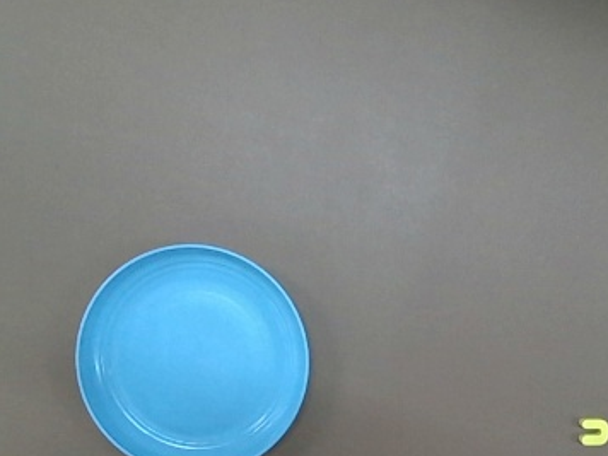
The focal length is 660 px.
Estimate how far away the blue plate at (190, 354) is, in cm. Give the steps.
Actual span ≈ 19.8 cm
Edges: (77, 360), (308, 360)
Span in pixels = 308 − 77 = 231 px
Distance from the camera = focal length × actual span / span in pixels = 660 × 19.8 / 231 = 56.6 cm
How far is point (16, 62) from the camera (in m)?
0.565
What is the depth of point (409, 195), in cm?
56.8
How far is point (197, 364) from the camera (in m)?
0.580
